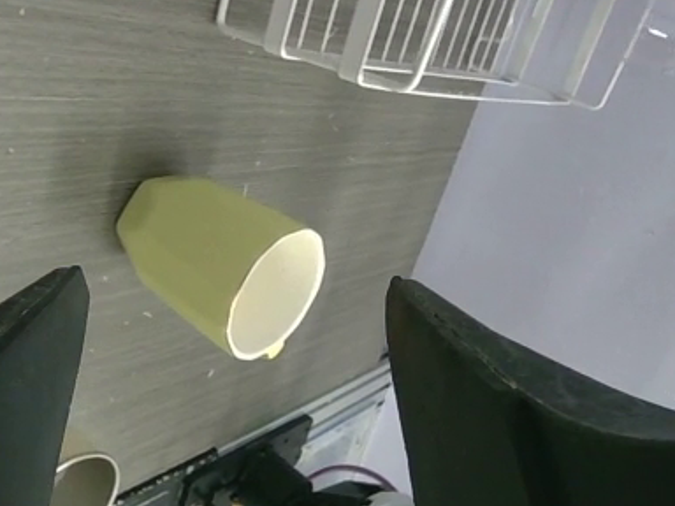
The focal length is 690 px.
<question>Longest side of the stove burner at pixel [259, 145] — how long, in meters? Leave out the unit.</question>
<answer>Not in this picture</answer>
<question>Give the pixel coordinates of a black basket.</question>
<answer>No black basket in this image</answer>
